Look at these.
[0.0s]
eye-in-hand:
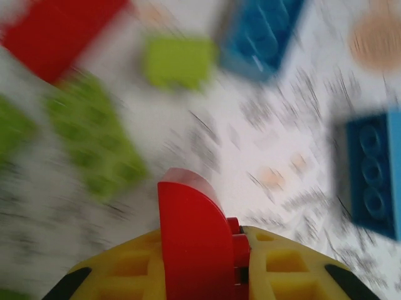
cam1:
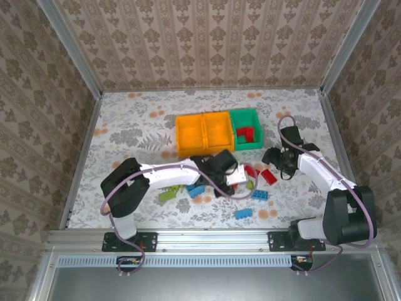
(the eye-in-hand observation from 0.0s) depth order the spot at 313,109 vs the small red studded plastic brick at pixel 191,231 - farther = spot at 313,109
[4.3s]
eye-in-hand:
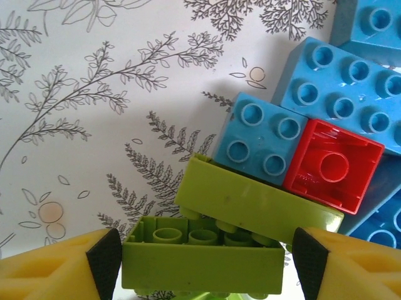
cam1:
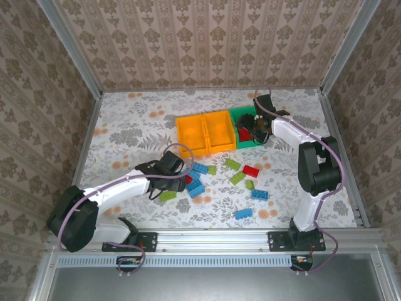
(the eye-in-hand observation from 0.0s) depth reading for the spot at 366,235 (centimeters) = 14
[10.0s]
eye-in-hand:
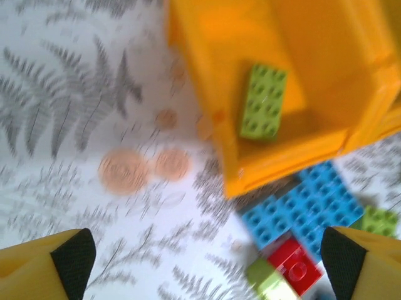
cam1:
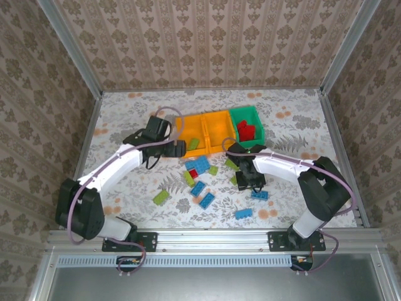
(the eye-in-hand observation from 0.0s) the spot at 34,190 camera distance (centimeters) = 13
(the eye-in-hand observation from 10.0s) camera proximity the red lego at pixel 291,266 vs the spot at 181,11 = spot at 181,11
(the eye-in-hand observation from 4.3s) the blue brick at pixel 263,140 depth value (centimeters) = 10
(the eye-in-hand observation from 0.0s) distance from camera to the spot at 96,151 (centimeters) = 13
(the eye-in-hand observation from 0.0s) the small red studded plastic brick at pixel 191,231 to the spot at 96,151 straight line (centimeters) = 8
